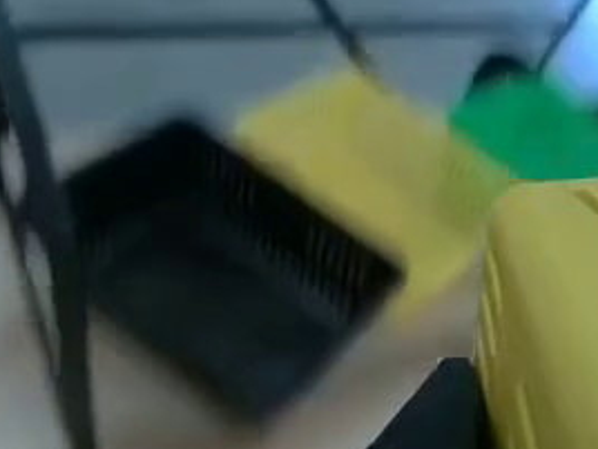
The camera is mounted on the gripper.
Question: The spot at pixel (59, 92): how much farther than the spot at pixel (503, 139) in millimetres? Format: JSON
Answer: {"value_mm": 1388}

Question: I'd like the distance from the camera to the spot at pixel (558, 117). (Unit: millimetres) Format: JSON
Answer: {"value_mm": 527}

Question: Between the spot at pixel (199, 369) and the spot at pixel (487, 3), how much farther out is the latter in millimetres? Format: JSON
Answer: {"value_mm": 2446}

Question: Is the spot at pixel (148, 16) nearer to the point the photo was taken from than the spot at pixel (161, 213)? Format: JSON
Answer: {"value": false}

